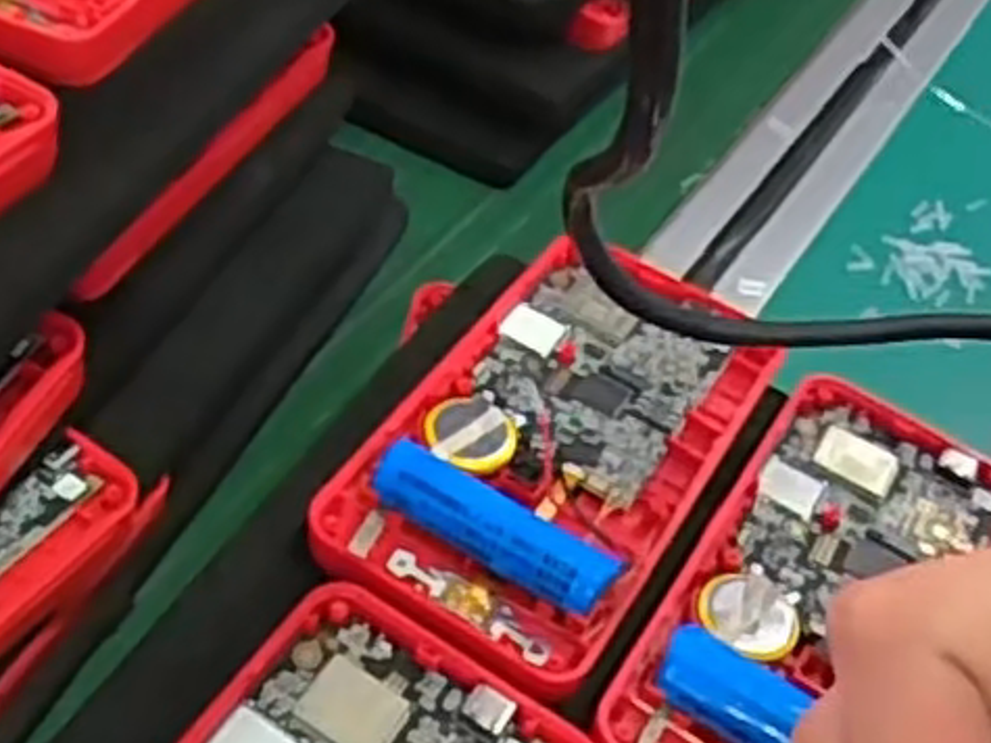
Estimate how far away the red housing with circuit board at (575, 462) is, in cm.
28.3
